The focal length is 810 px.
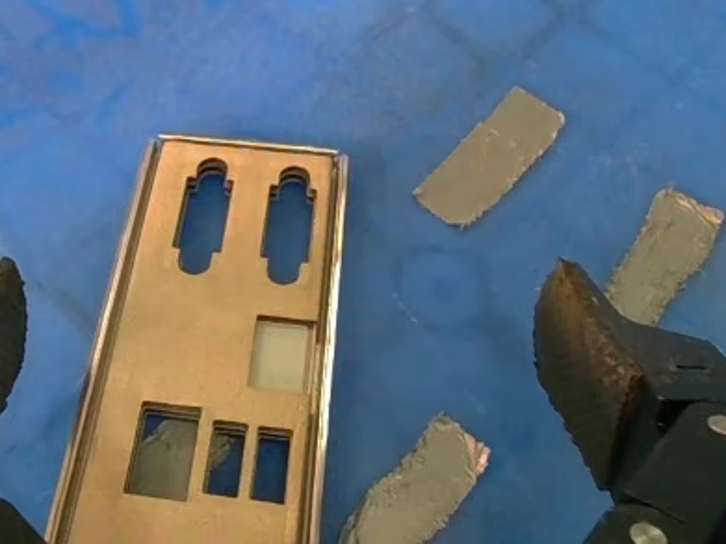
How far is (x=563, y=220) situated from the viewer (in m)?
0.249

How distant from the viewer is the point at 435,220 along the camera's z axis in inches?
9.69

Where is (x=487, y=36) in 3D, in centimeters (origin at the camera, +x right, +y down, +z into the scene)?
(4.2, -8.3, 28.9)

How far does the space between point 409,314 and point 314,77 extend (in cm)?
9.5

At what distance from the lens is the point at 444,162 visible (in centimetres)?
25.8

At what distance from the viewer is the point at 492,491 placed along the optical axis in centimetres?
20.4

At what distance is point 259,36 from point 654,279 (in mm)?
151

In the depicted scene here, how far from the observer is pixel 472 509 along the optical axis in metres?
0.201

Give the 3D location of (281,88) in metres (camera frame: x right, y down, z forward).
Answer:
(-0.028, -0.062, 0.270)

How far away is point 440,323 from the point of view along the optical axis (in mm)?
228

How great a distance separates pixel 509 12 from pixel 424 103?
56 mm

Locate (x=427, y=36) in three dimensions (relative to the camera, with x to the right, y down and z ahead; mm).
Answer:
(22, -83, 288)

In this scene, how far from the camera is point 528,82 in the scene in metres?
0.279

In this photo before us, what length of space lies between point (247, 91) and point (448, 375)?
0.117 m

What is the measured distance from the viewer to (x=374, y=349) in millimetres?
221

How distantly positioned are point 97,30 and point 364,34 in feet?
0.317

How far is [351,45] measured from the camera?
283 mm

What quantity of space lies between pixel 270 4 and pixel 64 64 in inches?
3.07
